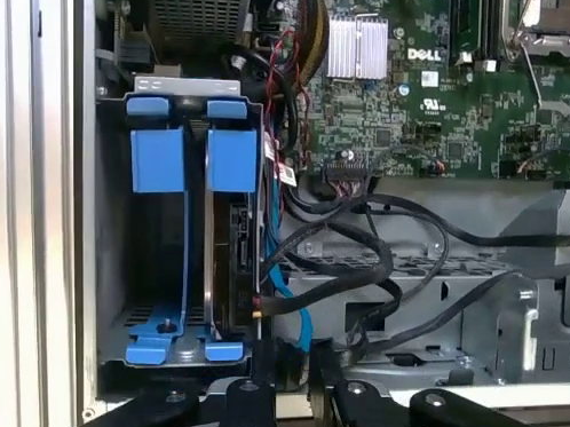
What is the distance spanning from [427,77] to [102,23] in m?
0.25

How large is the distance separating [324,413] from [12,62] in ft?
1.07

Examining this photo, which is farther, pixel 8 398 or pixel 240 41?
pixel 8 398

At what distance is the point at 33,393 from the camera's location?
1.055ft

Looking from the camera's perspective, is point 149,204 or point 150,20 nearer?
point 150,20

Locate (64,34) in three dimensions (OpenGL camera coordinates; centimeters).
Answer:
(-15.9, 12.9, -31.8)

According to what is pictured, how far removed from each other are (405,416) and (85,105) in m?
0.15

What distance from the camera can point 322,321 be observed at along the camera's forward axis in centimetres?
26.6

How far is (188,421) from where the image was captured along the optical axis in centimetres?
9.8

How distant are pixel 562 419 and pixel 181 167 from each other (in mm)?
209

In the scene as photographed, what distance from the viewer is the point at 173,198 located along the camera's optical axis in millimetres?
326

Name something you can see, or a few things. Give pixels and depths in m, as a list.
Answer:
- disk (237, 242): 0.204 m

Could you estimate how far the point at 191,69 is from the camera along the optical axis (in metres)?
0.32

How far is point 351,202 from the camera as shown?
34.0 centimetres

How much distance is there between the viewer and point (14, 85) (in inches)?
12.26

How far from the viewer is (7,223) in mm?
313

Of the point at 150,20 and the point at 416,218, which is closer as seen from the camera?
the point at 150,20

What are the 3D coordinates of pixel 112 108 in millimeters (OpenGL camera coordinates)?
(-73, 45, -189)
